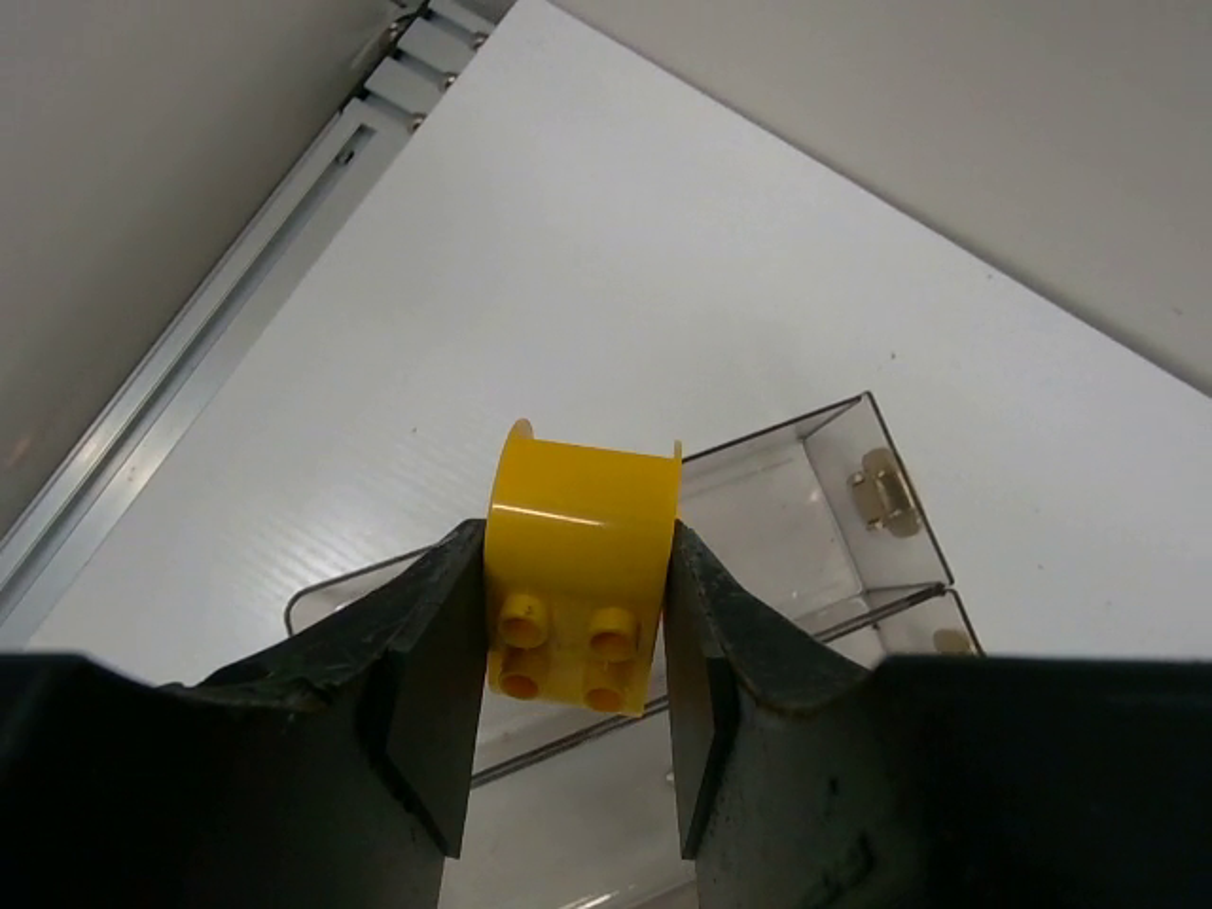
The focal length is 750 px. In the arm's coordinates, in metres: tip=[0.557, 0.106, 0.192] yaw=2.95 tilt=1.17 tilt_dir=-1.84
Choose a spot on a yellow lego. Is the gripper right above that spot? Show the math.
Yellow lego: pixel (578, 540)
Going straight down, the gripper lands at: (575, 544)
Error right in the image ≈ -0.003 m
Error up in the image ≈ -0.003 m
Image right, in the arm's axes = (cos(yaw), sin(yaw)) = (cos(2.95), sin(2.95)) = (-0.982, 0.190)
Image up, in the arm's axes = (-sin(yaw), cos(yaw)) = (-0.190, -0.982)
Move = error right × image right + error up × image up = -0.003 × (-0.982, 0.190) + (-0.003) × (-0.190, -0.982) = (0.004, 0.002) m
Target = tip + move = (0.557, 0.106) + (0.004, 0.002) = (0.561, 0.108) m
Distance to move = √(0.004² + 0.002²) = 0.004 m
Lined up (within 0.02 m)? 0.004 < 0.02, so yes
